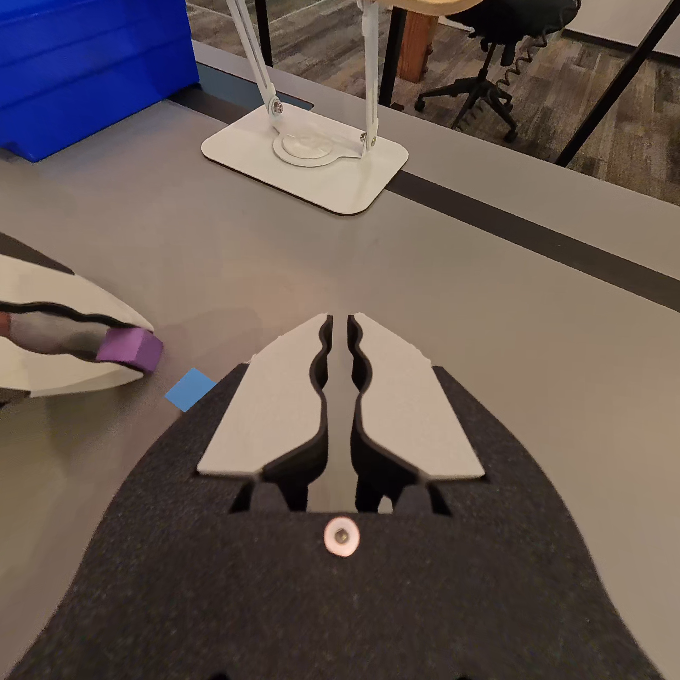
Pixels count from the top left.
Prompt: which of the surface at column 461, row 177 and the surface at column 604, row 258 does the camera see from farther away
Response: surface at column 461, row 177

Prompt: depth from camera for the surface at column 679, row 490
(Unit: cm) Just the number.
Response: 19.5

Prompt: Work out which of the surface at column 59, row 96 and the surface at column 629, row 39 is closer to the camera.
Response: surface at column 59, row 96

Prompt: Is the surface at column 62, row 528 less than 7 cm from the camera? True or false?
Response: False.

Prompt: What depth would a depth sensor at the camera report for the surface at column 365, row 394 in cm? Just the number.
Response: 8.3

